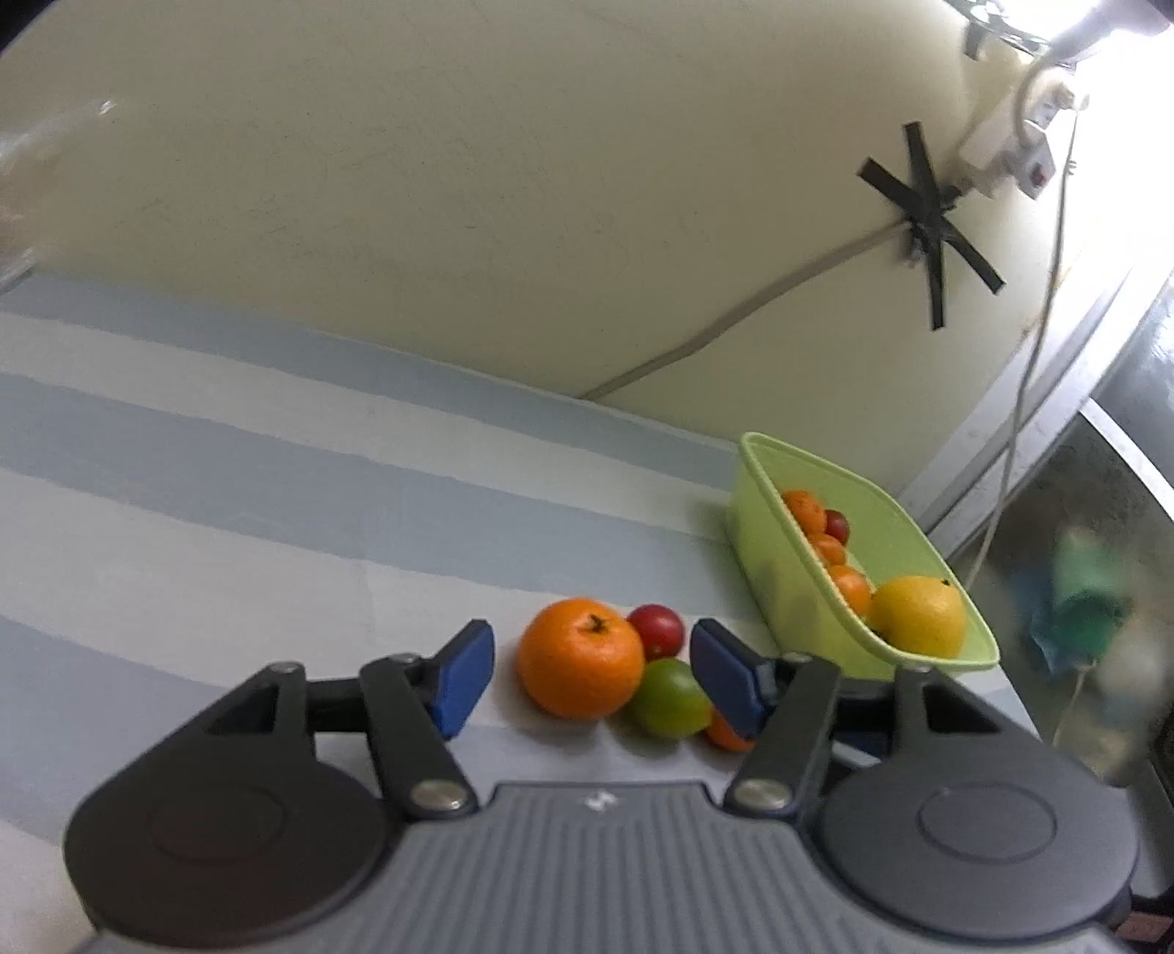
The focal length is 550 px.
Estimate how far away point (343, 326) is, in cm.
30.9
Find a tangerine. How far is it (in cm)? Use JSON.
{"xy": [580, 656], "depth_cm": 16.5}
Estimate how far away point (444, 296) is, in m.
0.318
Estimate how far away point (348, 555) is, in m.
0.188
